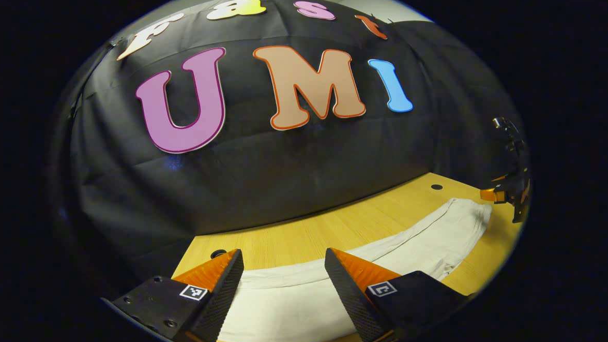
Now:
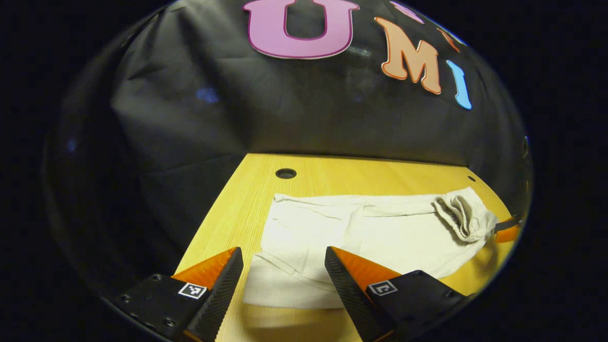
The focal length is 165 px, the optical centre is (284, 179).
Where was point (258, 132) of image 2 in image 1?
[193, 220]
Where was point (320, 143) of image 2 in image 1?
[246, 218]
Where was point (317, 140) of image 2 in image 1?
[241, 218]
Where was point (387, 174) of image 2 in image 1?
[317, 234]
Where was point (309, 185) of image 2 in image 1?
hidden
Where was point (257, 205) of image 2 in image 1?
hidden
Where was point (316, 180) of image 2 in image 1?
hidden
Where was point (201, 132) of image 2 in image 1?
[151, 227]
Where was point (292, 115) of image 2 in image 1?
[209, 202]
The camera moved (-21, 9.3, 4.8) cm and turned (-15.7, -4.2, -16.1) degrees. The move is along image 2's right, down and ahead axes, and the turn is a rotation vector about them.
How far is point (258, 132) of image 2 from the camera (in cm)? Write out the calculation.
Match in image 1: (193, 220)
Lens distortion: too large to triangulate
Depth by eye ≈ 45.9 cm
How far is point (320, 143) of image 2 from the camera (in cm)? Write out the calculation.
Match in image 1: (246, 218)
Lens distortion: too large to triangulate
Depth by eye ≈ 48.1 cm
